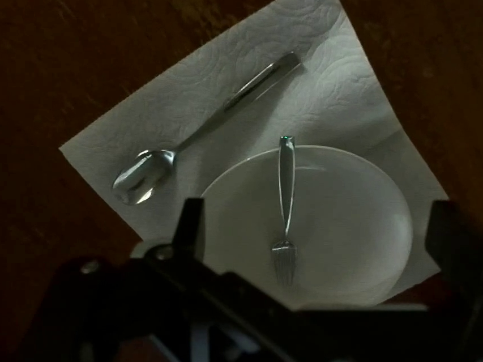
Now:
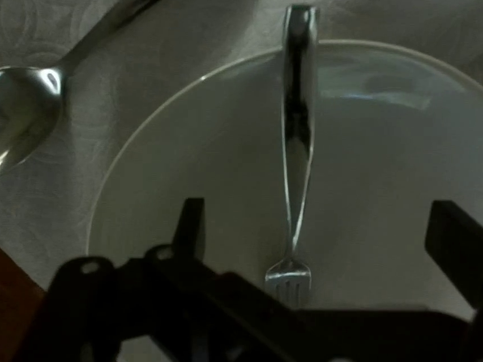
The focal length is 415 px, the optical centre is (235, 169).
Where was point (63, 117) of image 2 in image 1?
[173, 172]
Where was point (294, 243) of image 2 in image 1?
[286, 232]
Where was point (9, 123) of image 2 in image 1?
[153, 178]
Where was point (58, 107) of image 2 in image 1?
[171, 168]
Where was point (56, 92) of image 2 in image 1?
[171, 161]
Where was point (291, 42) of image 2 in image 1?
[282, 153]
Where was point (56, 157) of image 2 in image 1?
[169, 190]
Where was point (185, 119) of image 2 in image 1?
[234, 178]
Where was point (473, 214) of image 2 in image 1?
[377, 220]
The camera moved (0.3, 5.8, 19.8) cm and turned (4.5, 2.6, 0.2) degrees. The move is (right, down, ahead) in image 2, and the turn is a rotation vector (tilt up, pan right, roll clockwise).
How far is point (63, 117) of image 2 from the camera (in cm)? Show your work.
Match in image 1: (173, 172)
Lens distortion: small
Without the rotation = (173, 172) rotated by (-4.5, -2.6, -0.2) degrees = (153, 205)
Disparity in x = 153 - 63 = 90 px
Pixels from centre = 153 - 235 = -82 px
Depth = (focal length · move right - pixels from centre · move ahead) / disparity = (415 · 0.3 - (-82) · 19.8) / 90 = (124.5 - (-1623.6)) / 90 = 1748.1 / 90 = 19.4 cm
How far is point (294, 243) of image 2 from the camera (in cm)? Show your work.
Match in image 1: (286, 232)
Lens distortion: small
Without the rotation = (286, 232) rotated by (-4.5, -2.6, -0.2) degrees = (268, 265)
Disparity in x = 268 - 294 = -26 px
Pixels from centre = 268 - 235 = 33 px
Depth = (focal length · move right - pixels from centre · move ahead) / disparity = (415 · 0.3 - 33 · 19.8) / (-26) = (124.5 - 653.4) / (-26) = -528.9 / (-26) = 20.3 cm
